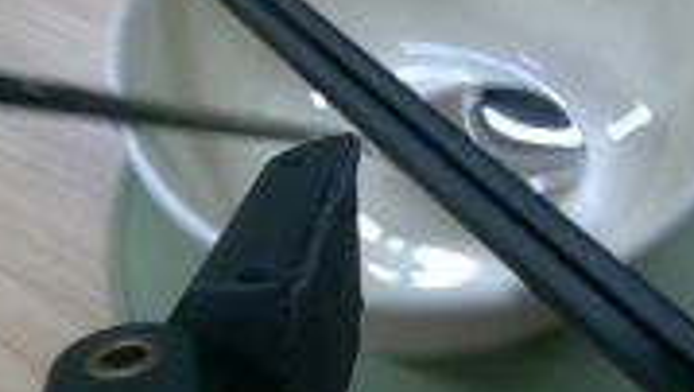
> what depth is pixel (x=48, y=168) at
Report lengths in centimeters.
Somewhere near 23.4 cm.
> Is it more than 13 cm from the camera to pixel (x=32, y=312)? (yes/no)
Yes
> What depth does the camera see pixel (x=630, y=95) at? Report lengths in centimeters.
It's about 19.1 cm away.
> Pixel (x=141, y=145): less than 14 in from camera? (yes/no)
Yes
